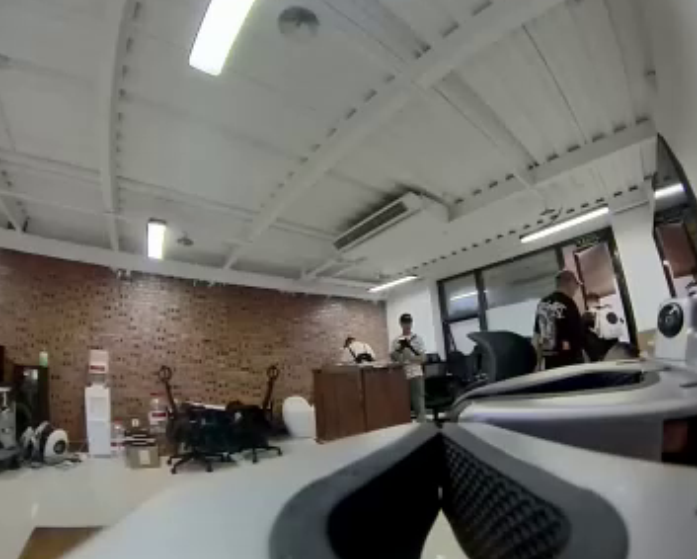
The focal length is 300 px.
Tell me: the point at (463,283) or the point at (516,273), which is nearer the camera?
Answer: point at (516,273)
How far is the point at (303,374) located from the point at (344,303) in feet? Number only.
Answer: 5.4
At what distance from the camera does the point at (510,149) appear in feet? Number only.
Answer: 7.6
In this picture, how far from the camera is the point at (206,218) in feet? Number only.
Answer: 12.0
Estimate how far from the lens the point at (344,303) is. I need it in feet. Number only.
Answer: 19.9
